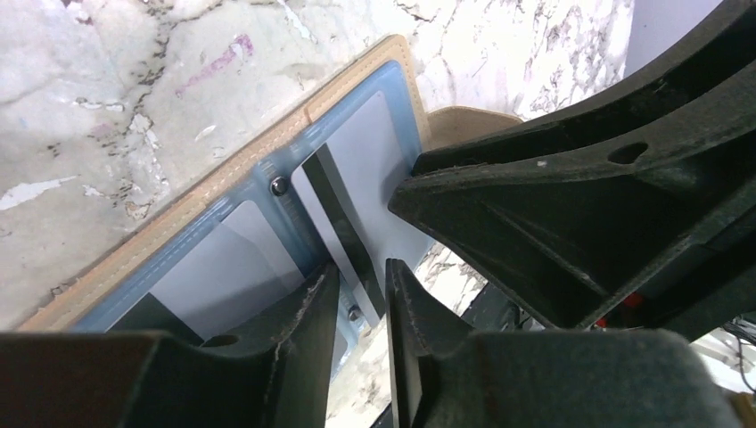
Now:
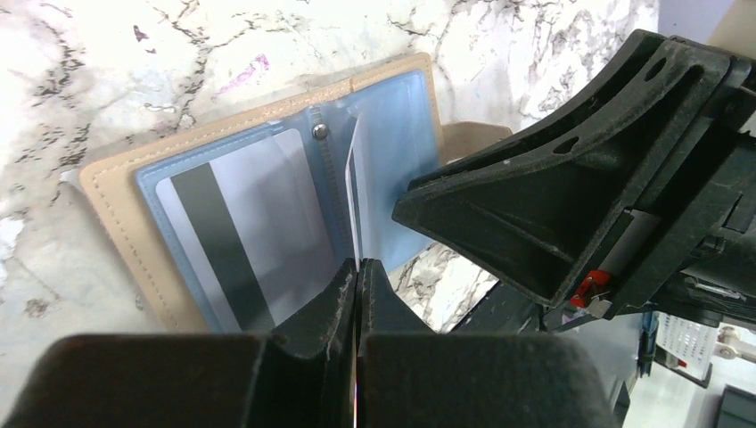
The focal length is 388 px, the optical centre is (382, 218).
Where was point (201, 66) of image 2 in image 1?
[161, 47]
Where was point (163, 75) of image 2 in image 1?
[105, 57]
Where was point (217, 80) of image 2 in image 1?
[185, 67]
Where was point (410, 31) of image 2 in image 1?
[416, 16]
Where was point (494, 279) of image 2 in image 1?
[478, 288]
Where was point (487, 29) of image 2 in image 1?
[491, 20]
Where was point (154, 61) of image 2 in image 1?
[91, 35]
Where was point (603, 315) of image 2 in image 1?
moved
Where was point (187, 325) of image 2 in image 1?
hidden
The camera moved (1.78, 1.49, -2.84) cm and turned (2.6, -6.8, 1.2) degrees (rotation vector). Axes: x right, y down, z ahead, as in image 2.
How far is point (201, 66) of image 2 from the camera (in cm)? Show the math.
Match in image 1: (161, 47)
Lens distortion: small
Corrected for the turn = (161, 47) rotated by (-2.6, 6.8, -1.2) degrees = (219, 80)
Disparity in x = 219 - 201 = 18 px
Pixels from centre = 219 - 382 = -163 px
Depth = (focal length * move right - pixels from centre * move ahead) / disparity = (388 * 1.78 - (-163) * (-2.84)) / 18 = (690.64 - 462.92) / 18 = 227.72 / 18 = 12.7 cm
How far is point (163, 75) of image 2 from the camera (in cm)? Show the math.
Match in image 1: (105, 57)
Lens distortion: small
Corrected for the turn = (105, 57) rotated by (-2.6, 6.8, -1.2) degrees = (170, 93)
Disparity in y = 93 - 75 = 18 px
Pixels from centre = 93 - 218 = -125 px
Depth = (focal length * move down - pixels from centre * move ahead) / disparity = (388 * 1.49 - (-125) * (-2.84)) / 18 = (578.12 - 355) / 18 = 223.12 / 18 = 12.4 cm
